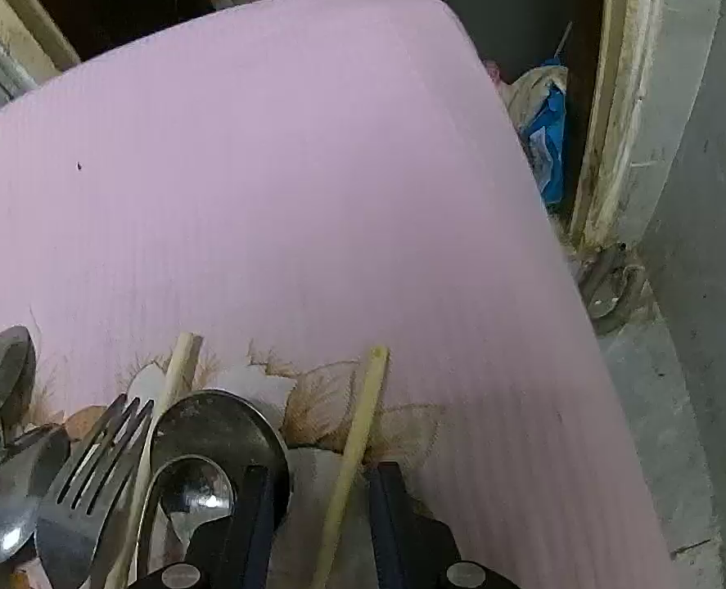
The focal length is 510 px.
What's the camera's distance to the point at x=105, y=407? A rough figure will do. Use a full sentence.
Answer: Looking through the camera, the point at x=105, y=407 is about 0.15m away.
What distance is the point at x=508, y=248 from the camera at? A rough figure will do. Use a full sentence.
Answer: The scene depth at the point at x=508, y=248 is 0.14m.
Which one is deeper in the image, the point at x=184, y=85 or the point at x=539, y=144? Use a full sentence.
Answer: Checking the point at x=539, y=144 against the point at x=184, y=85, the farther from the camera turns out to be the point at x=539, y=144.
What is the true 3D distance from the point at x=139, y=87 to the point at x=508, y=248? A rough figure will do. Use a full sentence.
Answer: Taking depth into account, the point at x=139, y=87 and the point at x=508, y=248 are 0.18m apart.
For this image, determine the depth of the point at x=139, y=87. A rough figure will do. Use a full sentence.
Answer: The point at x=139, y=87 appears at a camera distance of 0.21m.
